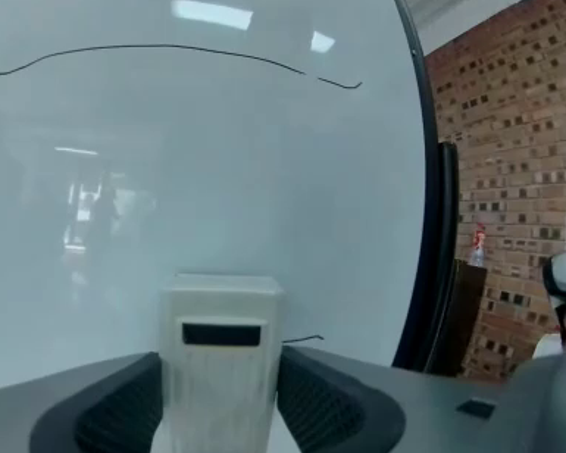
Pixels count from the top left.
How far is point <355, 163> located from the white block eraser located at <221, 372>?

143 mm

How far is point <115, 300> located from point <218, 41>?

166 mm

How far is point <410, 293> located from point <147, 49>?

253 mm

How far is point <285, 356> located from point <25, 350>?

151 mm

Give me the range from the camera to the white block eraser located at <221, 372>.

76 mm

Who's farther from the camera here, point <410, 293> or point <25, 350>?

Point <410, 293>

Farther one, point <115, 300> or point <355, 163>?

Point <355, 163>

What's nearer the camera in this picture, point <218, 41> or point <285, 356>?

Point <285, 356>

